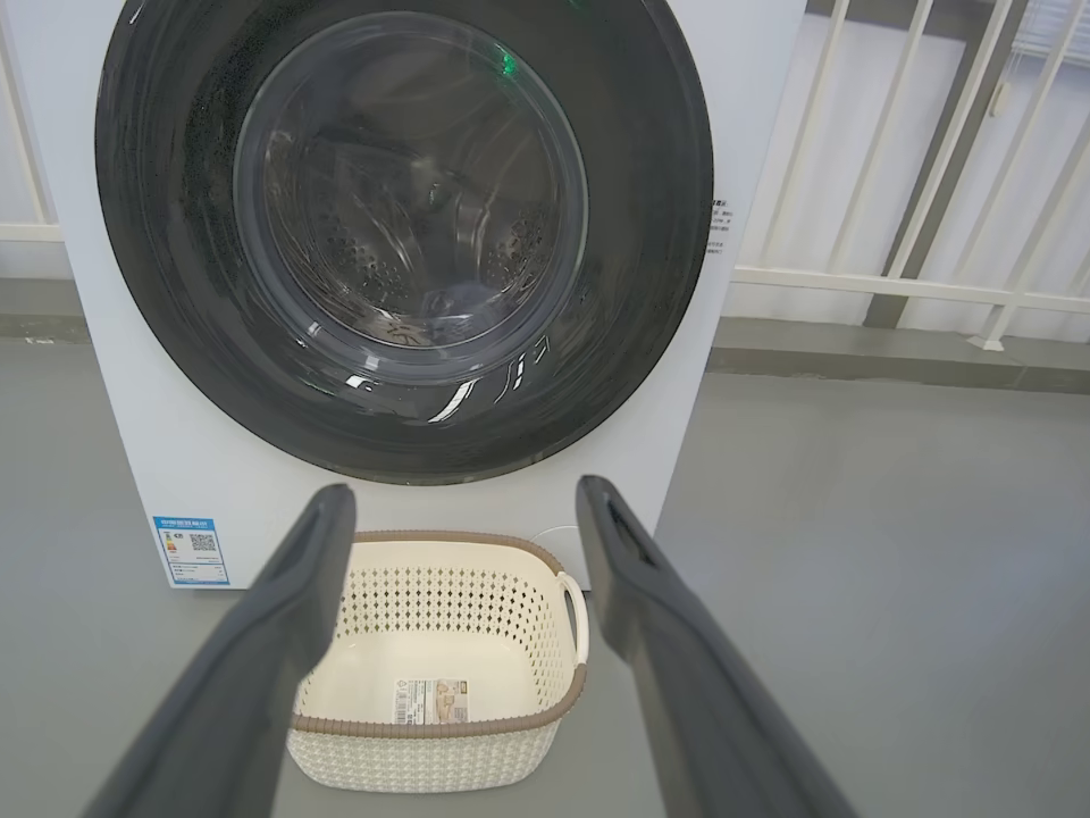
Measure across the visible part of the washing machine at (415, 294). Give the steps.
Physical size ≈ 55.7 cm
Edge pixels: (80, 294), (723, 294)
Size in pixels = 723 - 80 = 643 px
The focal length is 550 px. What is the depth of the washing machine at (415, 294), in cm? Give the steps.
Distance from the camera = focal length × physical size / size in pixels = 550 × 55.7 / 643 = 47.6 cm
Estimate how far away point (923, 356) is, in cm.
134.7
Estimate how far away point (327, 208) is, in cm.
47.3
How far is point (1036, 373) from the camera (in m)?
1.331
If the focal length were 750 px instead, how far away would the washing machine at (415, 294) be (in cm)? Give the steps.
Distance from the camera = focal length × physical size / size in pixels = 750 × 55.7 / 643 = 65.0 cm
